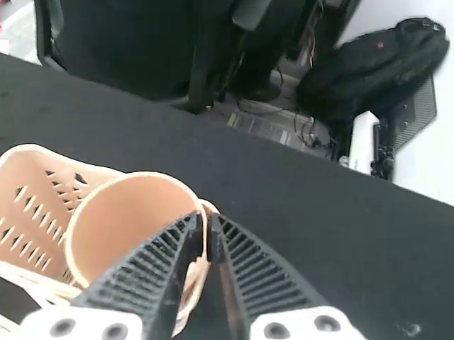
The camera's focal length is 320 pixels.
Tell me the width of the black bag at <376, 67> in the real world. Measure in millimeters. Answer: 291 mm
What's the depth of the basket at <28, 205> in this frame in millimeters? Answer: 229 mm
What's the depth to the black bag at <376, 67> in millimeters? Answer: 1072 mm
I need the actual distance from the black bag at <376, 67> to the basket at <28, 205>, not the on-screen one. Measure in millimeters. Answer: 1109 mm
